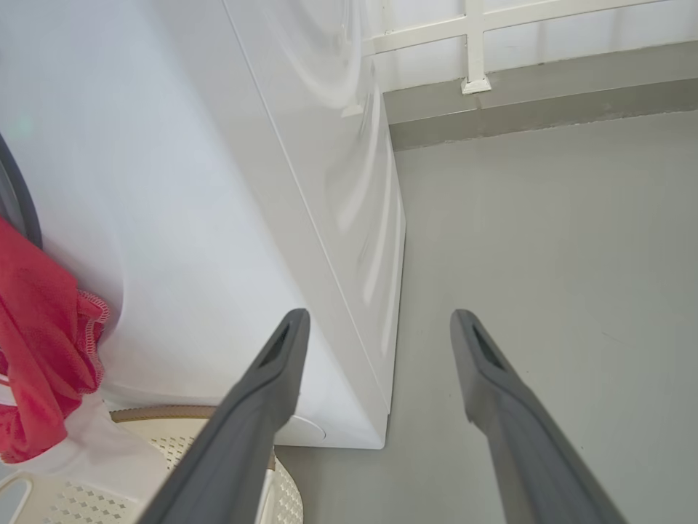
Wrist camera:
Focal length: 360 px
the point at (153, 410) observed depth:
37.2 centimetres
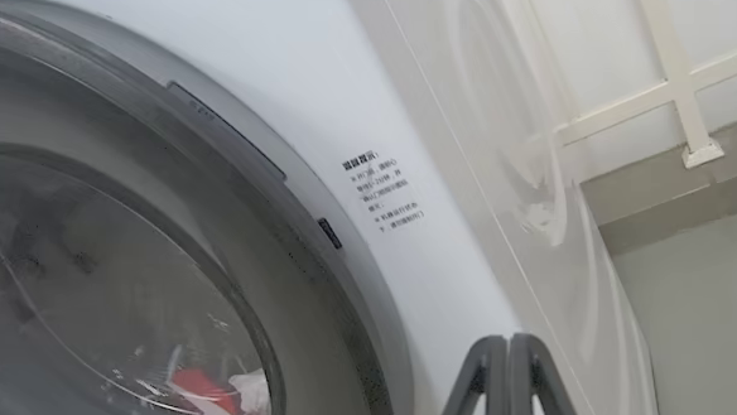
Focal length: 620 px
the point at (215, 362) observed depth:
58.7 centimetres
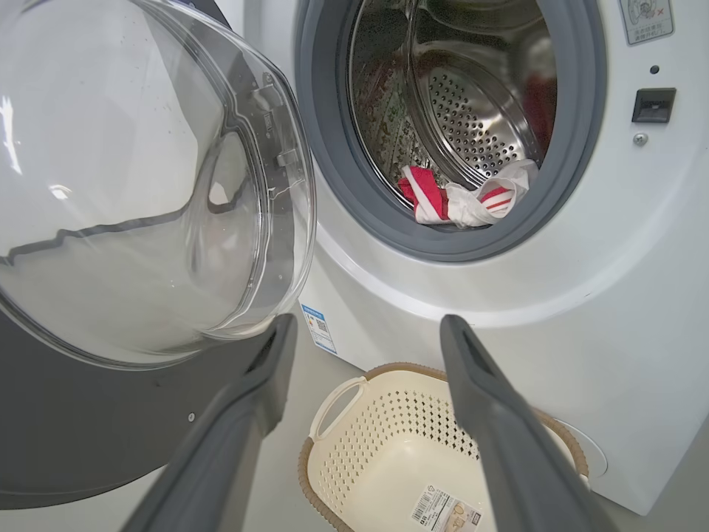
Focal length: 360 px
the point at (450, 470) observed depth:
50.0 centimetres
